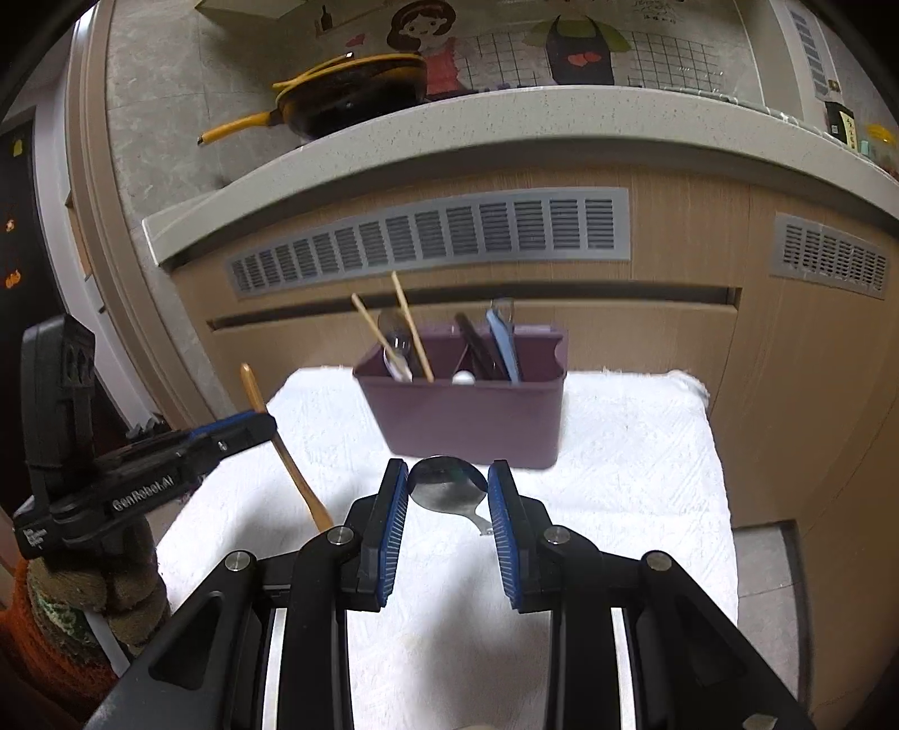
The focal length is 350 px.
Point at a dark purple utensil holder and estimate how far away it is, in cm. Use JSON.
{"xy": [482, 421], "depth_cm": 29.1}
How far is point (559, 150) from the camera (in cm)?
27.6
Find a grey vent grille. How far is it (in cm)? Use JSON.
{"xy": [544, 224], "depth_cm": 32.8}
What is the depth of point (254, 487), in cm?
35.2
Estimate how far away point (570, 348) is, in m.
0.406
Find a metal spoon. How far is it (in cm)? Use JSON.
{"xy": [448, 485], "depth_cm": 12.0}
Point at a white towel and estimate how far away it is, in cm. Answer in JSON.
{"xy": [448, 657], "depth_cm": 18.5}
